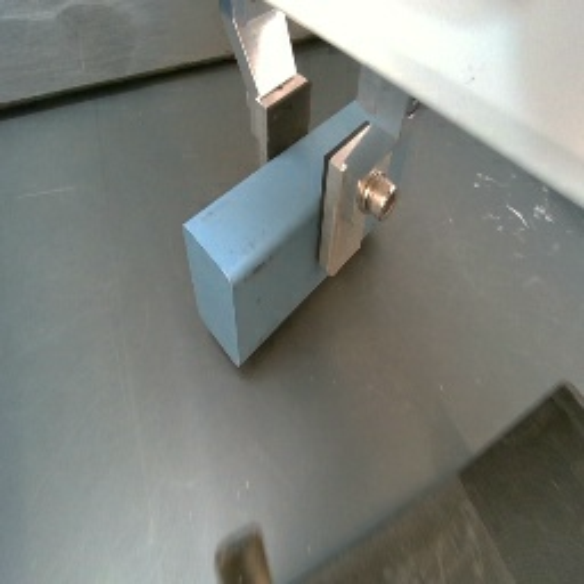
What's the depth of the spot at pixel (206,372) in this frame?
Looks like 0.15 m.

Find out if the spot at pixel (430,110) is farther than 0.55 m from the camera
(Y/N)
N

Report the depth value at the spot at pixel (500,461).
Roughly 0.11 m from the viewpoint.

